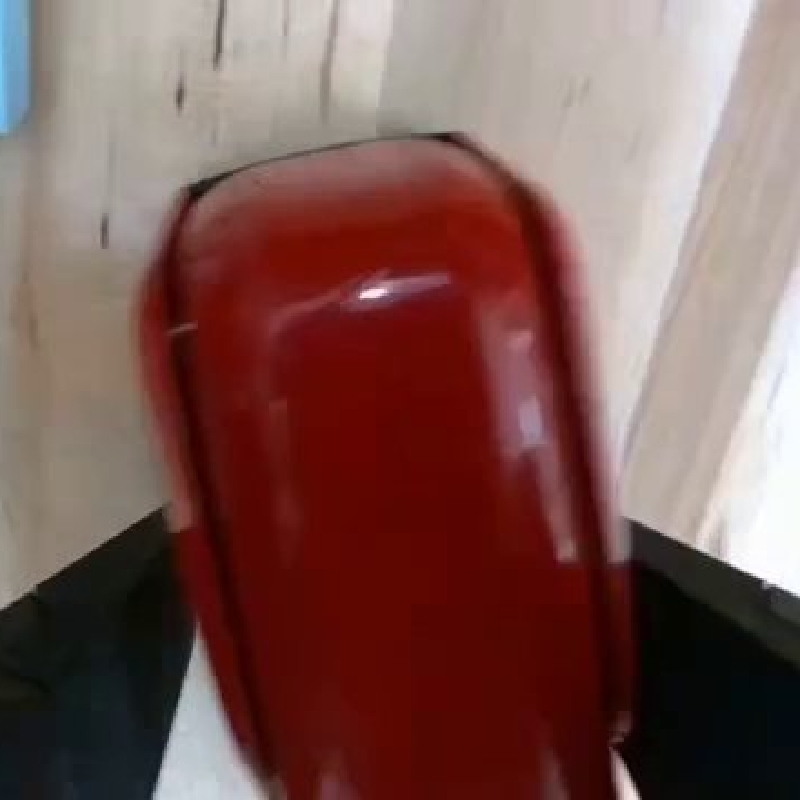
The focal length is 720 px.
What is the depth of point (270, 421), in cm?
6.8
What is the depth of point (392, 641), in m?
0.072
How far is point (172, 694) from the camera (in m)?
0.089
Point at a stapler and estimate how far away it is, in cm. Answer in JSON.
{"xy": [370, 401], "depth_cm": 6.7}
